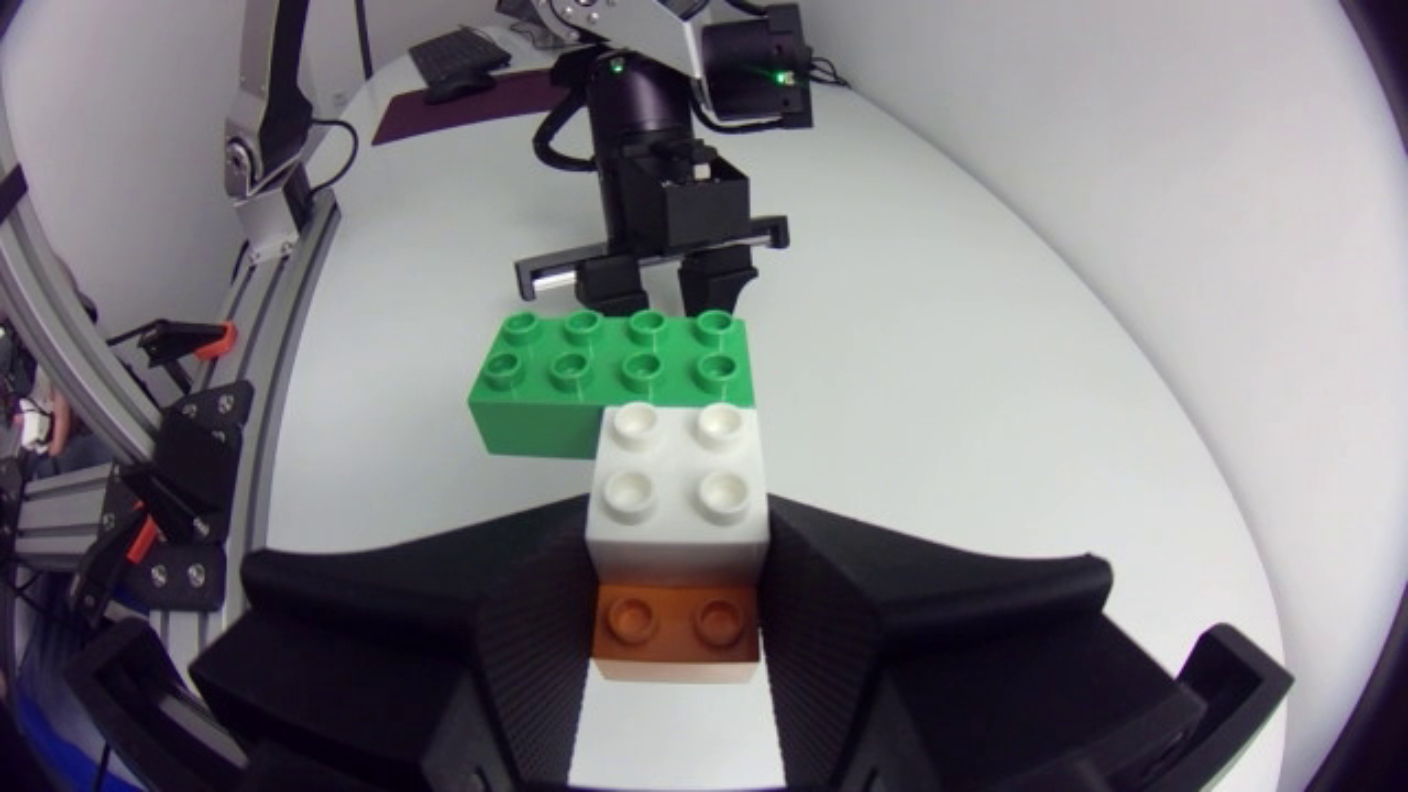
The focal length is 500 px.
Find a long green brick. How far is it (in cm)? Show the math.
Pixel: (617, 377)
Endpoints: (474, 385), (751, 385)
Apparent size = 751 − 474 = 277 px
Real size ≈ 6.5 cm
Depth = focal length × real size / apparent size = 500 × 6.5 / 277 = 11.7 cm
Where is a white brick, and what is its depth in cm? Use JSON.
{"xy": [676, 489], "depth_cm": 9.0}
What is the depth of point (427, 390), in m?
0.307
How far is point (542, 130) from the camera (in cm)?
26.5
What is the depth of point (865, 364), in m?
0.361
